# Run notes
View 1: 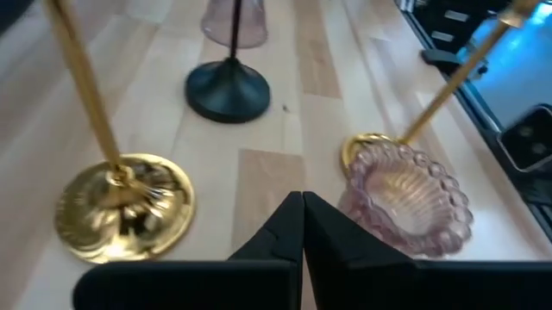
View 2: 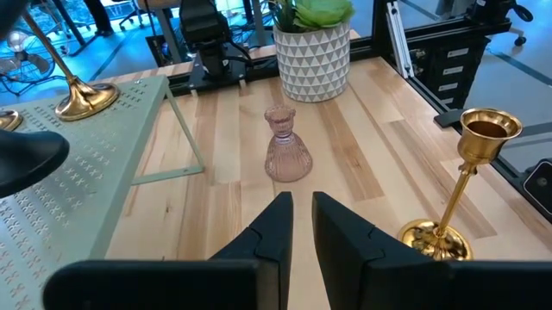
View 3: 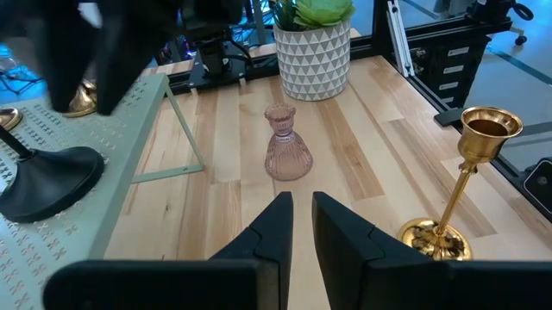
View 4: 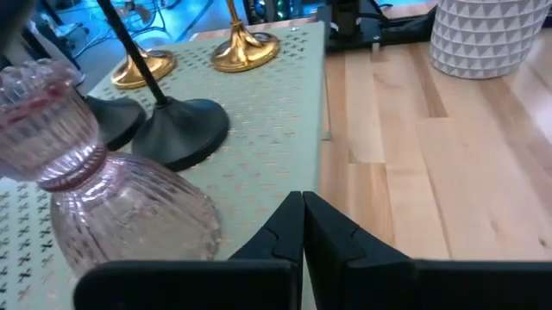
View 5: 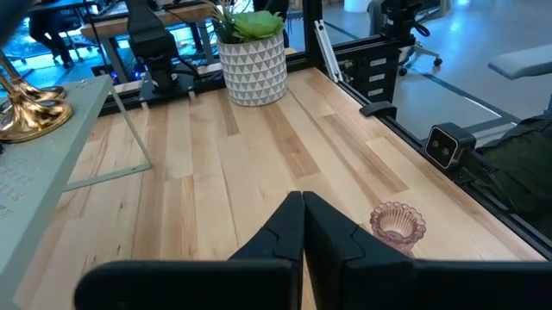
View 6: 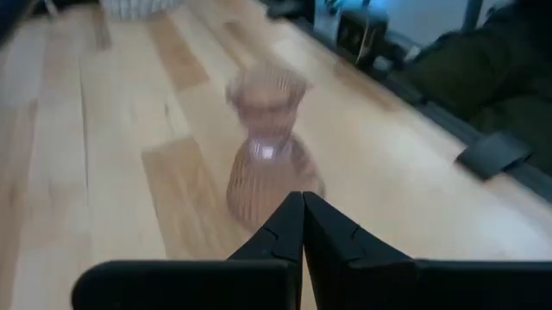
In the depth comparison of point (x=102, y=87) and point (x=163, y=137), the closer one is point (x=163, y=137).
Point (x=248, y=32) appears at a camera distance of 15 inches.
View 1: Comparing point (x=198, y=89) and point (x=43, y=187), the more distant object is point (x=198, y=89).
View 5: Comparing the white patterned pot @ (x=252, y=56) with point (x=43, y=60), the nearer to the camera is the white patterned pot @ (x=252, y=56).
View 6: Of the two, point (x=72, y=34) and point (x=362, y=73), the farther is point (x=72, y=34).
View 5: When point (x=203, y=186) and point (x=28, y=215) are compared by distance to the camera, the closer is point (x=28, y=215).
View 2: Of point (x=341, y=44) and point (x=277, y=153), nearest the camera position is point (x=277, y=153).
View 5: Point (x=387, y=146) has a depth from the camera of 17 inches.
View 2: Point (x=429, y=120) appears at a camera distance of 17 inches.
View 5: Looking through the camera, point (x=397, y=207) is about 9 inches away.
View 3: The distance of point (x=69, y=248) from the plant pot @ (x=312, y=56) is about 16 inches.
